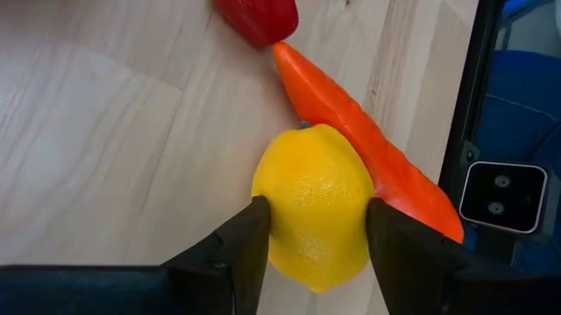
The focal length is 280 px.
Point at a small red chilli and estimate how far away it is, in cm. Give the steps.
Location: (259, 17)
Edges: (230, 24), (297, 24)
Size in pixels = 297 - 230 = 67 px
Real size ~ 2.8 cm
Distance = focal length * real size / size in pixels = 280 * 2.8 / 67 = 11.7 cm
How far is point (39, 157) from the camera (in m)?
0.094
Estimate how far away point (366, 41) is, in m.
0.164
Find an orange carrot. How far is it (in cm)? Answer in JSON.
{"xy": [368, 150], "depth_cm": 12.8}
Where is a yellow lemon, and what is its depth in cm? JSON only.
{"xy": [316, 214], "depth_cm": 9.8}
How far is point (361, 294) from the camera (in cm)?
17.2
